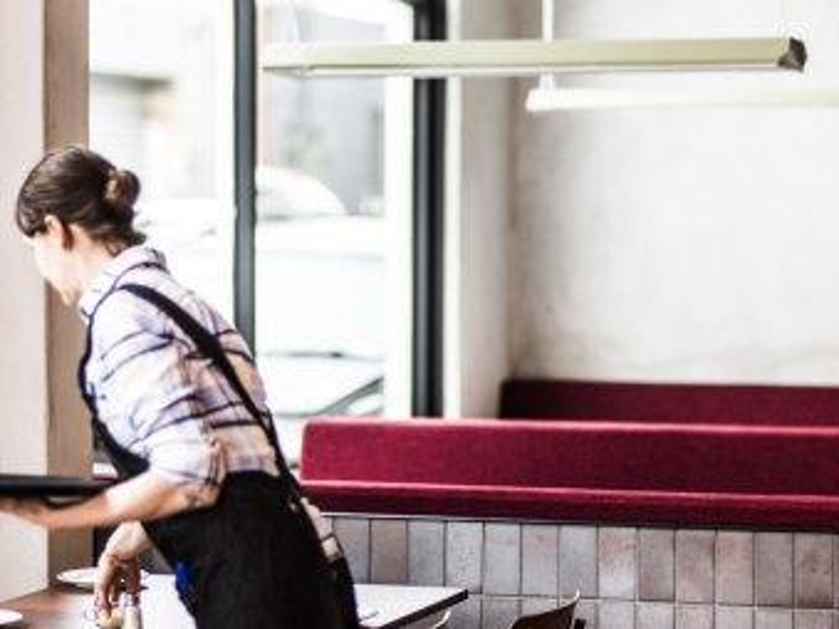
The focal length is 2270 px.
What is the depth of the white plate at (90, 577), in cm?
516.8
